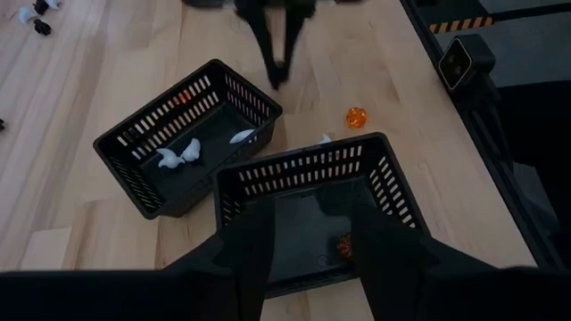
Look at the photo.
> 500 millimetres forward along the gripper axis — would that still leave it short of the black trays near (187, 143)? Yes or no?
No.
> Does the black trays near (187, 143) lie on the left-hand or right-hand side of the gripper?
Left.
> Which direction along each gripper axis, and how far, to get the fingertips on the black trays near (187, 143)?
124 millimetres left, 35 millimetres down, 219 millimetres forward.
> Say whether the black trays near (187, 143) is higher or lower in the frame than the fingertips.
Higher.
